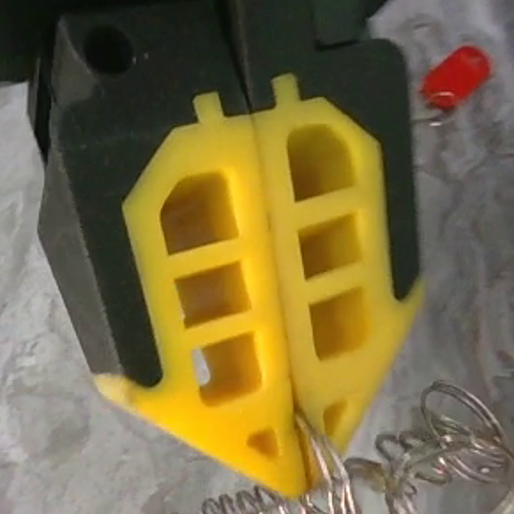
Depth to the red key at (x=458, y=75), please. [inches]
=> around 14.0 in
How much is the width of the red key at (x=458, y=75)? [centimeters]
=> around 2.3 cm
